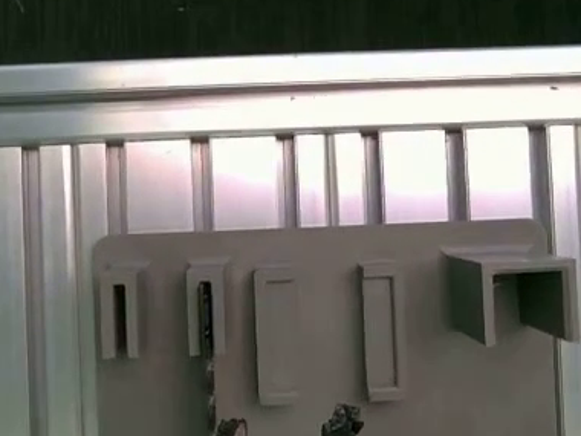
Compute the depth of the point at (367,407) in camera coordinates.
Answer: 11.1 inches
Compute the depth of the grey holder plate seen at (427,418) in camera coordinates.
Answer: 11.2 inches
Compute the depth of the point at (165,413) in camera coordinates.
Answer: 10.8 inches
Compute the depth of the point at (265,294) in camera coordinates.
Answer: 10.5 inches
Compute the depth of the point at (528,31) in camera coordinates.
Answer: 44.4 inches
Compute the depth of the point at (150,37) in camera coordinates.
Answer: 41.5 inches
